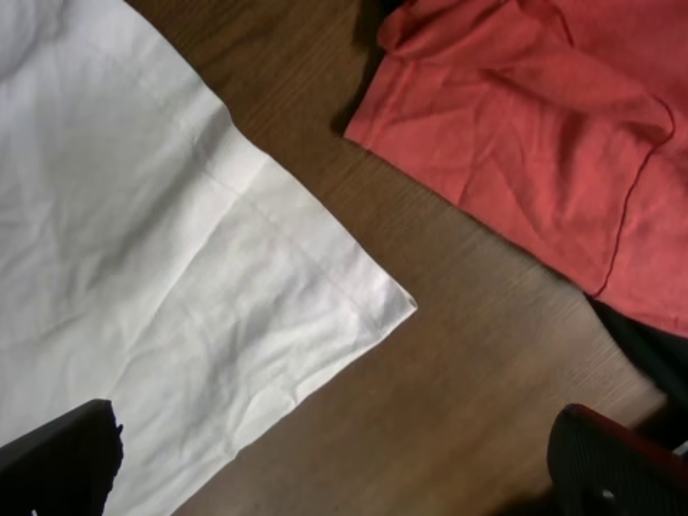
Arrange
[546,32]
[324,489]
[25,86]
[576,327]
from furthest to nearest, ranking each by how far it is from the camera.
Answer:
[324,489] → [576,327] → [25,86] → [546,32]

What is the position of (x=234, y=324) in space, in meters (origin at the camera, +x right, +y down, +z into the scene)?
(-0.062, 0.038, 0.263)

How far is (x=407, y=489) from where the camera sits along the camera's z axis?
30.1 centimetres

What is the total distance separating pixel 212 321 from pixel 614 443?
0.22 metres

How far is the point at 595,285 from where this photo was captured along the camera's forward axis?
0.784ft

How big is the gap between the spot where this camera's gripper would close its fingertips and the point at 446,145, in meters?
0.17

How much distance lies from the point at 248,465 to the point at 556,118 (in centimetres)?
26.4

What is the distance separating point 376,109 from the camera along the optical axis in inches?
8.78

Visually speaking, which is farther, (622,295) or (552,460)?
(622,295)

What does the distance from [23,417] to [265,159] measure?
0.22 metres

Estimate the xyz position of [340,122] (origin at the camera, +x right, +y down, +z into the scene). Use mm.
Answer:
(-2, -68, 233)

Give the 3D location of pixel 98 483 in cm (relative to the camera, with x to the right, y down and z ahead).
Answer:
(-4.7, 4.3, 8.7)

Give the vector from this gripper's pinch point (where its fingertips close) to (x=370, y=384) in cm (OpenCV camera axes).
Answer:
(1.8, 4.1, 18.3)

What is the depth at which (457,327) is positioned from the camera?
268 millimetres

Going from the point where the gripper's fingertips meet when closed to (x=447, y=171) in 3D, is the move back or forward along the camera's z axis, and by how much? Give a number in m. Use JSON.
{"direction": "forward", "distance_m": 0.139}

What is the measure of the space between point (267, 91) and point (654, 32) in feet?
0.56

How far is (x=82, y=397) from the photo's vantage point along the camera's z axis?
0.28m

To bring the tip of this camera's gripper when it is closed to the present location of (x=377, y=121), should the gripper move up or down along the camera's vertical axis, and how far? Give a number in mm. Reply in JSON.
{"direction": "up", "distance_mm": 100}

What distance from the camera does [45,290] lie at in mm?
255

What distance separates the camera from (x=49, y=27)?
0.22 metres

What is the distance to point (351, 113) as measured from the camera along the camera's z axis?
0.762 feet

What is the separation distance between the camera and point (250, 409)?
0.28 m

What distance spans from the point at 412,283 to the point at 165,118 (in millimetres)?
155

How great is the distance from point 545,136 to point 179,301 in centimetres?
20.7

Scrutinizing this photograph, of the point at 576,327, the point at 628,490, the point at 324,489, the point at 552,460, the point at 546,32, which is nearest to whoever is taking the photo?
the point at 628,490

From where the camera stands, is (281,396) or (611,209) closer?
(611,209)

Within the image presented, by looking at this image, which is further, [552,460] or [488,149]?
[488,149]
